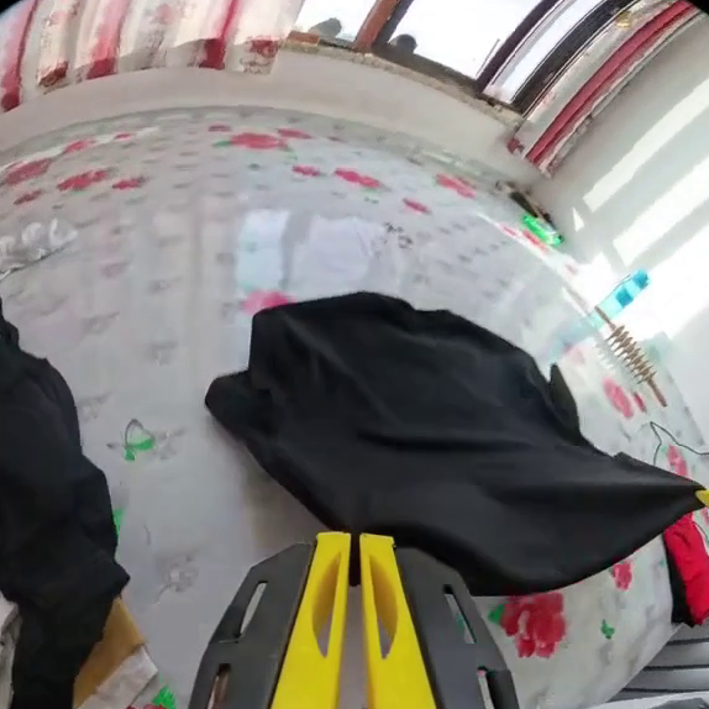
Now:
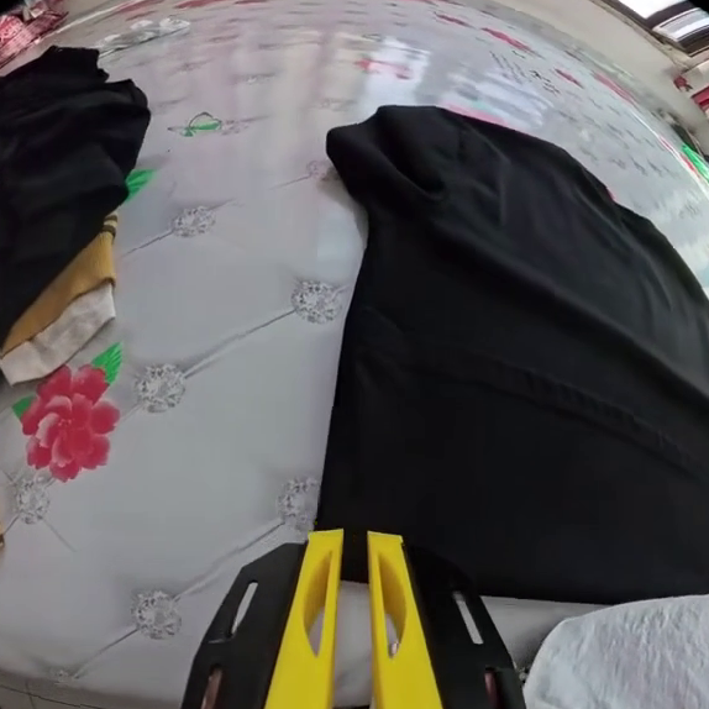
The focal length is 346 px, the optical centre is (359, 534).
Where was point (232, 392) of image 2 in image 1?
hidden
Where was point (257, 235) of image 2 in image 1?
[231, 580]
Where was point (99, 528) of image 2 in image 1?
out of view
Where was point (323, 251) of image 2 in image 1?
hidden
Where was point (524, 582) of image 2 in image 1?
out of view
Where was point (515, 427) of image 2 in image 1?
hidden
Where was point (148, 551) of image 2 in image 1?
out of view
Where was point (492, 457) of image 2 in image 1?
hidden
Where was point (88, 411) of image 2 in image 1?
out of view
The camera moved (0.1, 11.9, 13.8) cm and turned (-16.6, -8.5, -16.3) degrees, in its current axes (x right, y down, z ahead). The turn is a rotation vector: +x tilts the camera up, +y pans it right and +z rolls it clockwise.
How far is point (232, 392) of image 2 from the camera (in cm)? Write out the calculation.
Same point in image 1: hidden, so can't triangulate
Depth by eye ≈ 18.0 cm
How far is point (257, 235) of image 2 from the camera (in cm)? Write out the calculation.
Same point in image 1: (231, 580)
Lens distortion: too large to triangulate
Depth by eye ≈ 17.0 cm
